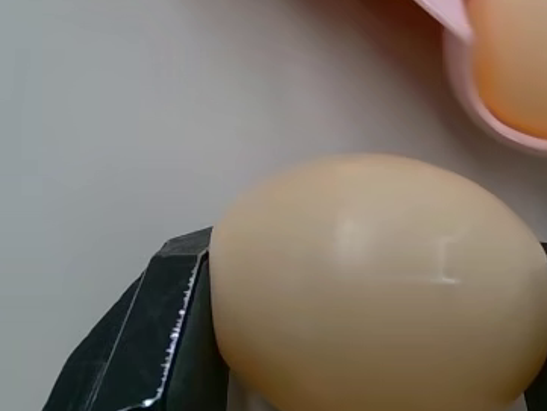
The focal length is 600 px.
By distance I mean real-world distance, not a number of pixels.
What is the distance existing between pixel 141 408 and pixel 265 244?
2.4cm

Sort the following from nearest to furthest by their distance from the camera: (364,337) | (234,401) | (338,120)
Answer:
(364,337) < (234,401) < (338,120)

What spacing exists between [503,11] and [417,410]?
58 millimetres

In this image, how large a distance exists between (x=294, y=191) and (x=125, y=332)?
26 millimetres

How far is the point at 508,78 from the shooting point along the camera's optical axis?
8.7 centimetres

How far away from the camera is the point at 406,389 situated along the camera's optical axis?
0.069 m

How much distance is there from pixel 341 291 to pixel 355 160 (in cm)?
2.0

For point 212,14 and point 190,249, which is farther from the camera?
point 212,14

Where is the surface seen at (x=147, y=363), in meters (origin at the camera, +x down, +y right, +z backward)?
(0.017, -0.013, -0.065)

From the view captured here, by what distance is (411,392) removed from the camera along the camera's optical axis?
6.9 cm

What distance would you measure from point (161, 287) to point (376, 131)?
5.4 cm

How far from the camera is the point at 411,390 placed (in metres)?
0.069

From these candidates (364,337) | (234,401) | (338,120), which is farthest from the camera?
(338,120)

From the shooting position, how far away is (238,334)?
75mm

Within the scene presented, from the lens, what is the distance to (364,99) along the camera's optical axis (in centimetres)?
11.3

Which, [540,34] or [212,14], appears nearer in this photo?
[540,34]

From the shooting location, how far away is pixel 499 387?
0.072m

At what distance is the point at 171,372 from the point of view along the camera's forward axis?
0.063 m

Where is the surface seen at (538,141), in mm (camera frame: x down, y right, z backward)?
(-10, 40, -88)

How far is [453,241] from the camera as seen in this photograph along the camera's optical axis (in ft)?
0.232

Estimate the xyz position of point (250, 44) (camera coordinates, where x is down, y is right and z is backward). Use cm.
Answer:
(-3.1, -0.4, -11.6)

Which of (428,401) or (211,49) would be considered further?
(211,49)
